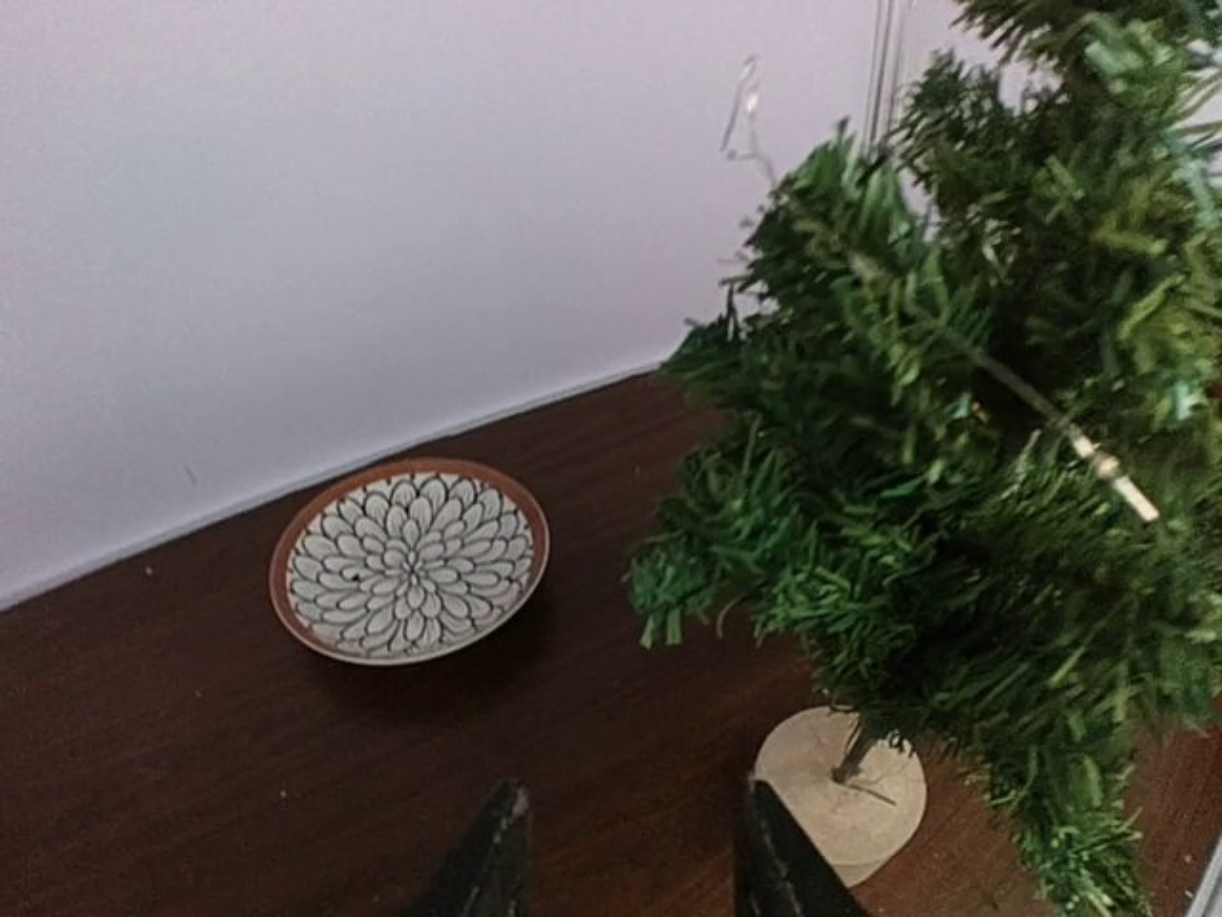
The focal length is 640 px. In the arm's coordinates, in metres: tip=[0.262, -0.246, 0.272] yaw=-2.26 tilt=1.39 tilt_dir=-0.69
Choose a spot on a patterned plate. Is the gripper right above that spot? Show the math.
Patterned plate: pixel (417, 554)
Spot straight below the gripper: below the image
Error right in the image ≈ -0.161 m
Error up in the image ≈ 0.304 m
Image right, in the arm's axes = (cos(yaw), sin(yaw)) = (cos(-2.26), sin(-2.26)) = (-0.636, -0.772)
Image up, in the arm's axes = (-sin(yaw), cos(yaw)) = (0.772, -0.636)
Move = error right · image right + error up · image up = -0.161 · (-0.636, -0.772) + 0.304 · (0.772, -0.636) = (0.337, -0.069) m
Target = tip + move = (0.262, -0.246) + (0.337, -0.069) = (0.599, -0.315) m
Length of the move = √(0.337² + (-0.069)²) = 0.344 m
Lined up (within 0.02 m)? 0.344 ≥ 0.02, so no
